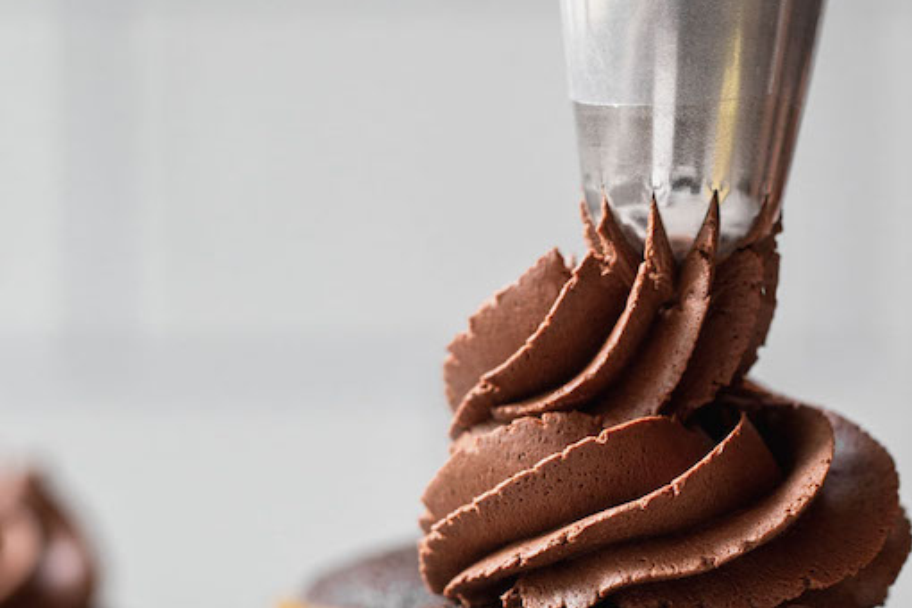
- What distance is the chocolate frosting swirl at (648, 447) from the camera at?
a: 16.6 inches
b: 9.6 inches
- a
